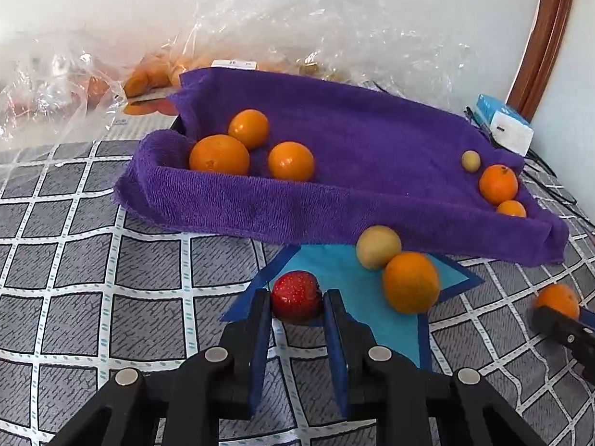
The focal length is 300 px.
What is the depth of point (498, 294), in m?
0.176
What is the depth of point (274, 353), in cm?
12.4
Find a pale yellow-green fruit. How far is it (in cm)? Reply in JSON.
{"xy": [378, 247], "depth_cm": 16.1}
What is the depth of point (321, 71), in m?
0.347
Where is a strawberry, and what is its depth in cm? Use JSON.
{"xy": [295, 295], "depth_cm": 11.3}
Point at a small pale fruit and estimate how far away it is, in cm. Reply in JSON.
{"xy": [471, 161], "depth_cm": 28.0}
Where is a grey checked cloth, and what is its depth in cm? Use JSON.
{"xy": [60, 273], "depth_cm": 12.5}
